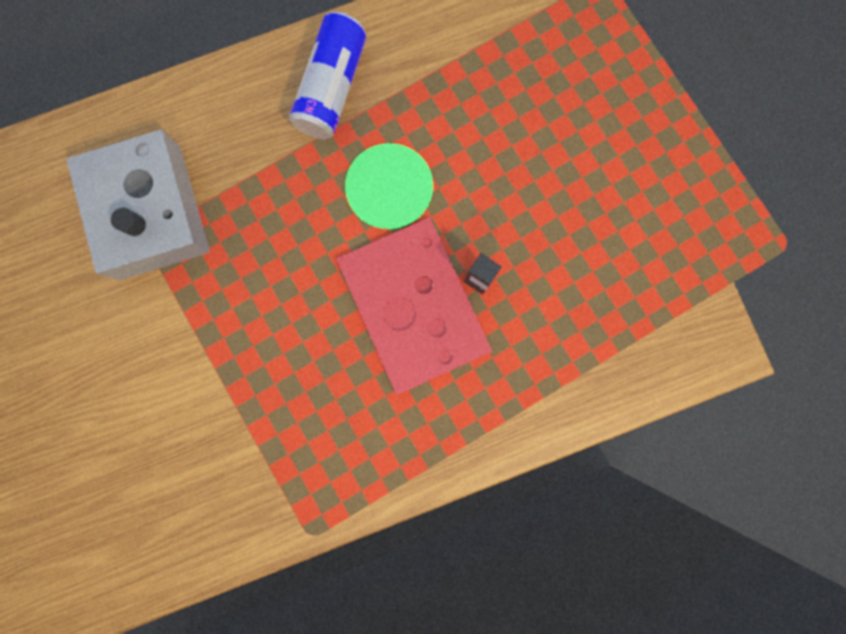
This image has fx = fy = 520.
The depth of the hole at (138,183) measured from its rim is 32 millimeters.
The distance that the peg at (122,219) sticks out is 24 millimeters.
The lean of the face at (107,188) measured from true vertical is 90 degrees.
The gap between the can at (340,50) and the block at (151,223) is 139 millimeters.
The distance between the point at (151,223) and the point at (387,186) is 267 millimeters.
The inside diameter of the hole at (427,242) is 12 millimeters.
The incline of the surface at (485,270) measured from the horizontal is 1 degree.
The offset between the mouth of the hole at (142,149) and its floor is 6 millimeters.
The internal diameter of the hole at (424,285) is 21 millimeters.
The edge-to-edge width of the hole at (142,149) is 16 millimeters.
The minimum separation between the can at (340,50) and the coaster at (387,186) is 36 millimeters.
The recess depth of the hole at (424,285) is 7 millimeters.
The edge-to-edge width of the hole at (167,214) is 12 millimeters.
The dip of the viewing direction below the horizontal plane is 84 degrees.
